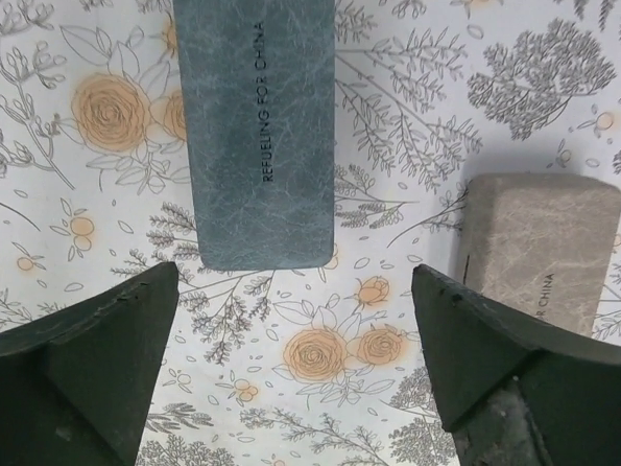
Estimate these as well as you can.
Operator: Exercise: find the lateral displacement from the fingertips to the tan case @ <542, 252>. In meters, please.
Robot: For the tan case @ <542, 252>: 0.123 m to the right.
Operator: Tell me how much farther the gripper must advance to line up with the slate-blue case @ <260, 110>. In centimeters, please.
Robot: 6.7 cm or so.
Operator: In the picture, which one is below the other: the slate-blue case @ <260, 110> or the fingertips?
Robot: The fingertips appear below the slate-blue case @ <260, 110> in the picture.
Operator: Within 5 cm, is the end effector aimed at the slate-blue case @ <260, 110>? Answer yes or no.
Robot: Yes.
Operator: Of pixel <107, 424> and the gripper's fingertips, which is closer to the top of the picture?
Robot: The gripper's fingertips are nearer the top of the picture than pixel <107, 424>.
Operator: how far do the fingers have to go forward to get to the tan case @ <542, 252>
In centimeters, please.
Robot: 3.6 cm in the pointing direction.
